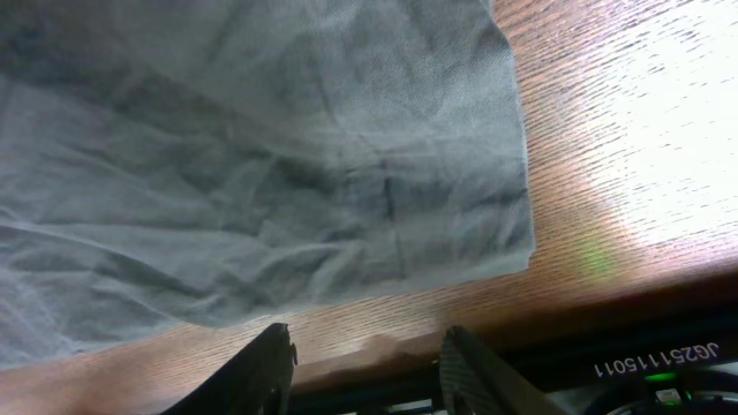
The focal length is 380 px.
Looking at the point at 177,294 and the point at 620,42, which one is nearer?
the point at 620,42

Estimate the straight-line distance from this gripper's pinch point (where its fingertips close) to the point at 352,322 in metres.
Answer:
0.10

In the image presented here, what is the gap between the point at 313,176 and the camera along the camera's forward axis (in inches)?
5.66

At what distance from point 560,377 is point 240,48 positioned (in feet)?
0.61

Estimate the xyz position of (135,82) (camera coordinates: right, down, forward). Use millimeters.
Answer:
(-83, -45, 135)

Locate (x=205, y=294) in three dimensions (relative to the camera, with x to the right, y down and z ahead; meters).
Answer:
(-0.075, 0.041, 0.176)

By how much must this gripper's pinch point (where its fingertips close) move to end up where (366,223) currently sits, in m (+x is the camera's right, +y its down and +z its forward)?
(0.000, -0.029, 0.050)

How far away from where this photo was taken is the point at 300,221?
15.1cm

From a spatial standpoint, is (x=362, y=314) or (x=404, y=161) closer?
(x=404, y=161)

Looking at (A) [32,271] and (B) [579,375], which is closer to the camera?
(B) [579,375]

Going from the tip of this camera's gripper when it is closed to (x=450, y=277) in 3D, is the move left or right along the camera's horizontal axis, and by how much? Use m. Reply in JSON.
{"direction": "right", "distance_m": 0.032}

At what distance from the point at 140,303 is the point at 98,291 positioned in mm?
25

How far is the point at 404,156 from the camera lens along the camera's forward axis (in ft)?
0.45

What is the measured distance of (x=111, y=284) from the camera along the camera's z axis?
0.618 feet

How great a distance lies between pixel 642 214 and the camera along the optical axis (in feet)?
0.46

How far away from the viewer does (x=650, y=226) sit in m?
0.14

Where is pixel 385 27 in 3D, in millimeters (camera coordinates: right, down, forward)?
(6, -54, 112)

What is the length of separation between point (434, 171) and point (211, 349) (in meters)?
0.18

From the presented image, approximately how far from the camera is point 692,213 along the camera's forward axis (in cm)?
13.8

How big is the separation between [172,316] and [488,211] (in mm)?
157

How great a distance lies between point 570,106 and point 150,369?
0.28 metres

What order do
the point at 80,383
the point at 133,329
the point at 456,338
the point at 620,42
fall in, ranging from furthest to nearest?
the point at 80,383 → the point at 133,329 → the point at 620,42 → the point at 456,338

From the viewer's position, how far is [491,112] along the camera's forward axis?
4.80 inches

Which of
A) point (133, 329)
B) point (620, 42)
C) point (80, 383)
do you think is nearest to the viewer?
point (620, 42)

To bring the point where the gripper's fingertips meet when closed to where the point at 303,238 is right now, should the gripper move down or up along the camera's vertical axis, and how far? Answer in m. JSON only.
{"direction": "up", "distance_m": 0.022}

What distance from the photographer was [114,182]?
0.528 ft

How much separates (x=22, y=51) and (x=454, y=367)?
0.18m
